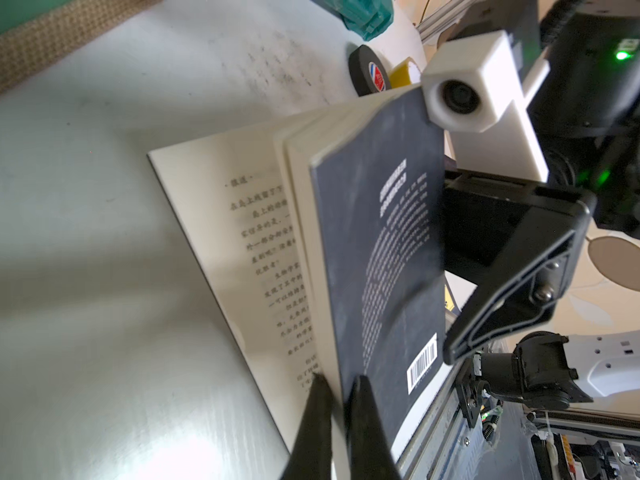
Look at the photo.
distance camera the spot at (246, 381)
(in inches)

6.7

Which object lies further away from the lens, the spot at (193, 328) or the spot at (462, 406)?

spot at (462, 406)

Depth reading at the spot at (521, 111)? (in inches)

4.8

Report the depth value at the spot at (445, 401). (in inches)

13.9

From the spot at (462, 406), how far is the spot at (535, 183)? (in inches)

14.3

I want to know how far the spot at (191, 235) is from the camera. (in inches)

6.5

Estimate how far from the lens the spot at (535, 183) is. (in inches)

5.8

